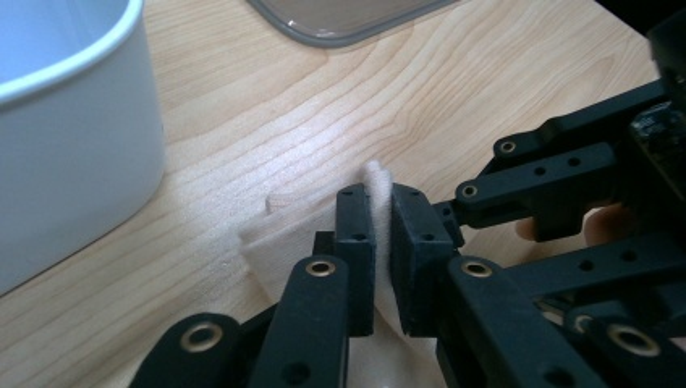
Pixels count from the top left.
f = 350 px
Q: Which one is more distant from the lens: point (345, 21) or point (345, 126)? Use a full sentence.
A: Of point (345, 21) and point (345, 126), the more distant from the viewpoint is point (345, 21).
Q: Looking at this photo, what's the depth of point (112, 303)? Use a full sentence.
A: As far as I can tell, point (112, 303) is 5 inches from the camera.
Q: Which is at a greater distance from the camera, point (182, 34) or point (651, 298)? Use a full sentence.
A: Of point (182, 34) and point (651, 298), the one with the larger depth is point (182, 34).
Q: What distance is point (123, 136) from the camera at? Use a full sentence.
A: Point (123, 136) lies at roughly 4 inches from the camera.
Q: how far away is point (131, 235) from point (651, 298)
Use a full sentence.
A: In the real scene, point (651, 298) and point (131, 235) are separated by 6 inches, point to point.
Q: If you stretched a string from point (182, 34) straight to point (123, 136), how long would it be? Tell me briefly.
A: Straight-line distance, point (182, 34) to point (123, 136): 5 inches.
